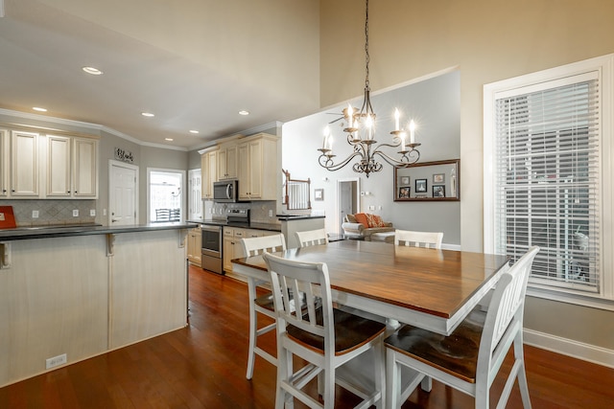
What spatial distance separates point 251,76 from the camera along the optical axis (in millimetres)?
3166

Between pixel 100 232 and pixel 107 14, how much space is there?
1692 millimetres

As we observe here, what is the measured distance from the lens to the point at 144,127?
5.00 meters

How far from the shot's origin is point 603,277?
2.15m

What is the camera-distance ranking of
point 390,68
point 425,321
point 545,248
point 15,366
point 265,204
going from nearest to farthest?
point 425,321, point 15,366, point 545,248, point 390,68, point 265,204

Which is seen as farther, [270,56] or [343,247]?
[270,56]

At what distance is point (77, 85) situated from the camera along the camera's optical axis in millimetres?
3170

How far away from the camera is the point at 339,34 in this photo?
384 cm

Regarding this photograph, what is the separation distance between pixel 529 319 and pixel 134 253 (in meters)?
3.61

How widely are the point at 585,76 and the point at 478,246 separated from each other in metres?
1.58

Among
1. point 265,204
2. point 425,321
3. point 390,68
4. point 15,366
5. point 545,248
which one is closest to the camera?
point 425,321

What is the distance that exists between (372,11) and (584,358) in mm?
4029

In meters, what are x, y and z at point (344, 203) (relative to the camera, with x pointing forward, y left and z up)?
(10.12, -1.35, 0.03)

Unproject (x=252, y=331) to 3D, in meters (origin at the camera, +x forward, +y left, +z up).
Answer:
(2.09, 0.40, -0.94)

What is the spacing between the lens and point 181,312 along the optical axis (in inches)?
116

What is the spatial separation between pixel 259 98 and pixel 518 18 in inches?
107

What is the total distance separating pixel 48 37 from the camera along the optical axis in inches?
88.4

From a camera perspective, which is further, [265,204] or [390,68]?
[265,204]

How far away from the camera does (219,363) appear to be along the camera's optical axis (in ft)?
7.41

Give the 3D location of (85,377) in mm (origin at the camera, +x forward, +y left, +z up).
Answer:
(2076, 1617, -1270)

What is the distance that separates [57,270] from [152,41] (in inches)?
78.8

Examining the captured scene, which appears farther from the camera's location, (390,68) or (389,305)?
(390,68)

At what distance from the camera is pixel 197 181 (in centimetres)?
675
